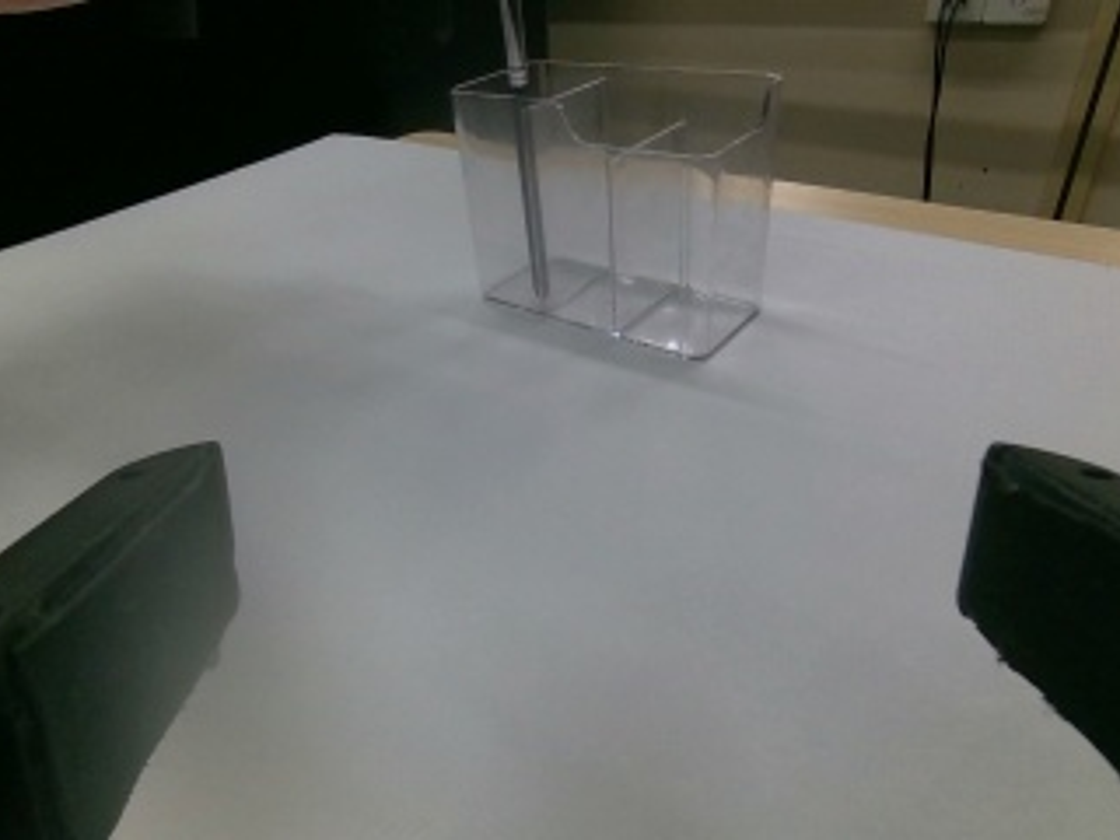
The true width of the holder seen at 680,194 is 5.3 inches.
Relative to the camera, the pen seen at 537,211 sits at a depth of 12.9 inches.
The estimated depth of the holder seen at 680,194 from the camera is 10.9 inches.
